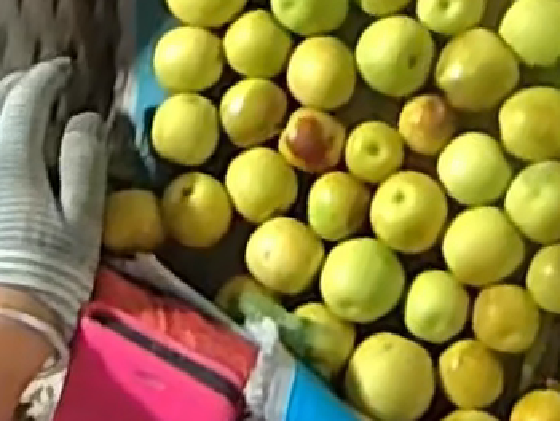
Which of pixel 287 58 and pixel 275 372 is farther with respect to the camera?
pixel 287 58

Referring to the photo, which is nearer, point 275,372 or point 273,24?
point 275,372

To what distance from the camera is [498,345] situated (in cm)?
52.7

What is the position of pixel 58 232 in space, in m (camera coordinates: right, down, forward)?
(-0.100, 0.010, 0.495)

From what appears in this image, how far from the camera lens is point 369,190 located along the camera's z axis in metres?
0.543

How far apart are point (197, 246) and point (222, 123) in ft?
0.207

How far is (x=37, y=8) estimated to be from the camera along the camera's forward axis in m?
0.634

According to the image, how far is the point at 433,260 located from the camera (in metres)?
0.556

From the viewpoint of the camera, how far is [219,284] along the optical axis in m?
0.567

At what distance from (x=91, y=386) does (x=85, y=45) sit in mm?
231

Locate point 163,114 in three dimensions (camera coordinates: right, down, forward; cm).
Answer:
(-5.9, -4.9, 56.0)

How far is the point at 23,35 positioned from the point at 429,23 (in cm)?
23.6

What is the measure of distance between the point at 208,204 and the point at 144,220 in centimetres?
3.5

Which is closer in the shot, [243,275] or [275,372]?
[275,372]

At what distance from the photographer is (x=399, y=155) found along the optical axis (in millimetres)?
547

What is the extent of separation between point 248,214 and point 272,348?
85mm

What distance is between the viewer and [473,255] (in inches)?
20.79

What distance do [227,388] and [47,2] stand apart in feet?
0.884

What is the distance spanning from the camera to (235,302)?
0.548 metres

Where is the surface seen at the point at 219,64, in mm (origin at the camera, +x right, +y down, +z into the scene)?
(-31, -74, 559)

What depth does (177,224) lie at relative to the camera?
0.551 m
